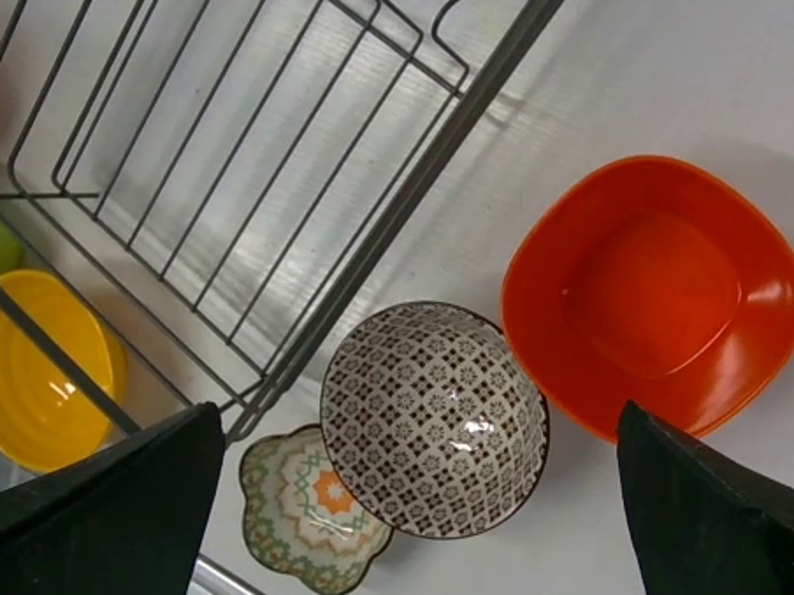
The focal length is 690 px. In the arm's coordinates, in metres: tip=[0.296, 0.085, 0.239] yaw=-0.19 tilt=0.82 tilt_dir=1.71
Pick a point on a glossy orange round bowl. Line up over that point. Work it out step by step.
Glossy orange round bowl: pixel (656, 293)
Where the gripper would land: (569, 327)
Gap right in the picture ≈ 0.041 m
Gap up in the picture ≈ 0.017 m
Picture right, in the arm's axes = (cos(yaw), sin(yaw)) = (cos(-0.19), sin(-0.19)) = (0.982, -0.189)
Picture up, in the arm's axes = (-sin(yaw), cos(yaw)) = (0.189, 0.982)
Move = gap right × picture right + gap up × picture up = 0.041 × (0.982, -0.189) + 0.017 × (0.189, 0.982) = (0.043, 0.009) m
Target = tip + move = (0.296, 0.085) + (0.043, 0.009) = (0.339, 0.094) m
Distance to move = √(0.043² + 0.009²) = 0.044 m
Lined up already (within 0.02 m)? 0.044 ≥ 0.02, so no
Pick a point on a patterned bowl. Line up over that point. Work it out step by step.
Patterned bowl: pixel (433, 413)
Where the gripper would land: (569, 327)
Gap right in the picture ≈ -0.067 m
Gap up in the picture ≈ -0.047 m
Picture right, in the arm's axes = (cos(yaw), sin(yaw)) = (cos(-0.19), sin(-0.19)) = (0.982, -0.189)
Picture up, in the arm's axes = (-sin(yaw), cos(yaw)) = (0.189, 0.982)
Move = gap right × picture right + gap up × picture up = -0.067 × (0.982, -0.189) + (-0.047) × (0.189, 0.982) = (-0.075, -0.033) m
Target = tip + move = (0.296, 0.085) + (-0.075, -0.033) = (0.221, 0.052) m
Distance to move = √((-0.075)² + (-0.033)²) = 0.082 m
Lined up already (within 0.02 m)? 0.082 ≥ 0.02, so no
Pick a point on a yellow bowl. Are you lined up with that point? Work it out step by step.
Yellow bowl: pixel (30, 409)
Where the gripper would land: (569, 327)
Gap right in the picture ≈ -0.354 m
Gap up in the picture ≈ -0.068 m
Picture right, in the arm's axes = (cos(yaw), sin(yaw)) = (cos(-0.19), sin(-0.19)) = (0.982, -0.189)
Picture up, in the arm's axes = (-sin(yaw), cos(yaw)) = (0.189, 0.982)
Move = gap right × picture right + gap up × picture up = -0.354 × (0.982, -0.189) + (-0.068) × (0.189, 0.982) = (-0.360, 0.000) m
Target = tip + move = (0.296, 0.085) + (-0.360, 0.000) = (-0.064, 0.085) m
Distance to move = √((-0.360)² + 0.000²) = 0.360 m
Lined up (within 0.02 m)? 0.360 ≥ 0.02, so no
